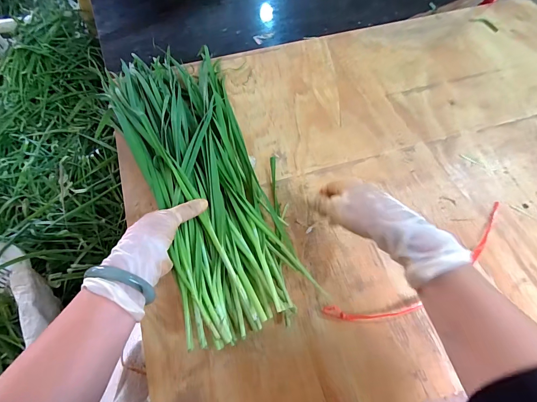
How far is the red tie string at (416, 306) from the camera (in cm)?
38.9
